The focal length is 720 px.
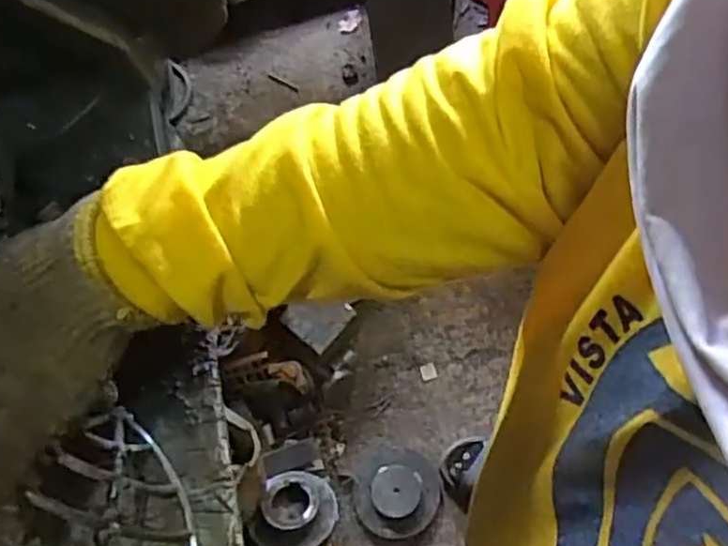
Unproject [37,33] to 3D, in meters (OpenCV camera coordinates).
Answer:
(-0.171, -0.127, 0.392)

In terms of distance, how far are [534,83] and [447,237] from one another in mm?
78

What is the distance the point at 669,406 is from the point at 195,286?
19.1 centimetres

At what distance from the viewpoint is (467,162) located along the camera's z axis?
11.96 inches

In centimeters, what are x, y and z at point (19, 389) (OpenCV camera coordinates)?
(-14.2, 4.8, 31.4)

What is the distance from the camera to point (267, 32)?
1537 mm

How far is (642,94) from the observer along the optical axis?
0.19 m

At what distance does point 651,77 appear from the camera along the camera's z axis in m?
0.19

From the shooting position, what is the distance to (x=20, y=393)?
31.4cm

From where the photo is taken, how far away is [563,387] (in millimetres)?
301

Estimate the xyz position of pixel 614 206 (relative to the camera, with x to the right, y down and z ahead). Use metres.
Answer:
(0.116, -0.031, 0.322)

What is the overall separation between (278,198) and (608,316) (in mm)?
144

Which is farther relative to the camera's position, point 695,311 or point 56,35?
point 56,35

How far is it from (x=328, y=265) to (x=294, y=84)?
1252mm

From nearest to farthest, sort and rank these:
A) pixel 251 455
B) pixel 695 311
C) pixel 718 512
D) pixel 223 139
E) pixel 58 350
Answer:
1. pixel 695 311
2. pixel 718 512
3. pixel 58 350
4. pixel 251 455
5. pixel 223 139

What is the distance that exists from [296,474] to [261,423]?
0.12m

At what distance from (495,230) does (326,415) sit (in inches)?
38.86

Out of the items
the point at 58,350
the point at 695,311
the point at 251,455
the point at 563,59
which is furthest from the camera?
the point at 251,455

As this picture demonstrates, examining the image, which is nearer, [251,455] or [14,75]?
[14,75]

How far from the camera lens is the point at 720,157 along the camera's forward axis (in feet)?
0.64

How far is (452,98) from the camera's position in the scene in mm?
305

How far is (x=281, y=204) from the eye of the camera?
12.15 inches
